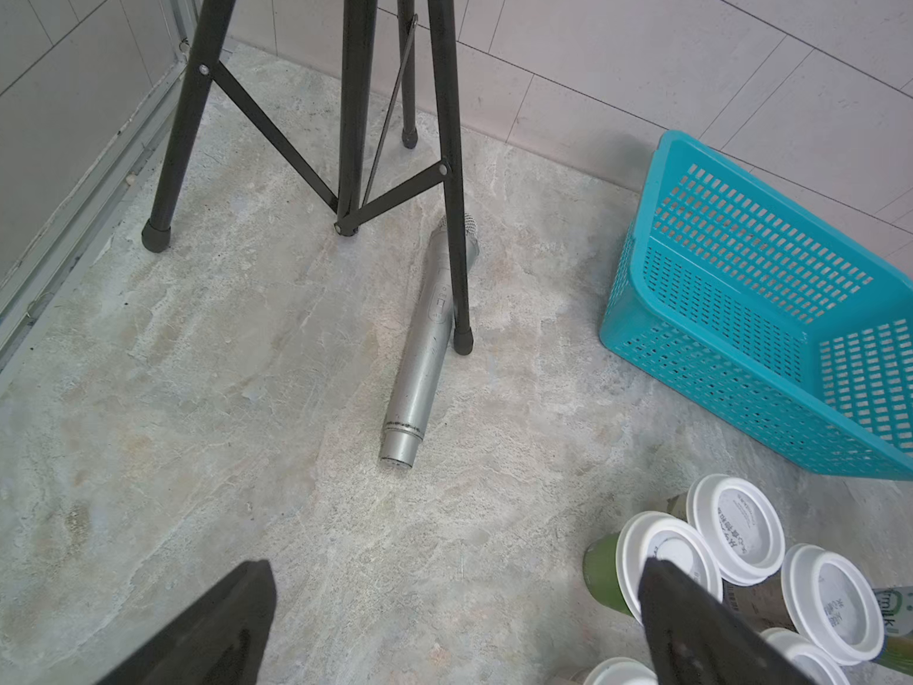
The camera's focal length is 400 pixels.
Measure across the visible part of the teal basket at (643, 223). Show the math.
Real size ≈ 24.3 cm
Edge pixels: (747, 433), (862, 247)
Apparent size = √((862 - 747)² + (433 - 247)²) = 219 px
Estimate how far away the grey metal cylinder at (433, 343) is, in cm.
32.7
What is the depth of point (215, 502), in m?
0.26
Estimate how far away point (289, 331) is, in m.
0.33
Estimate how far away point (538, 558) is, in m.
0.30
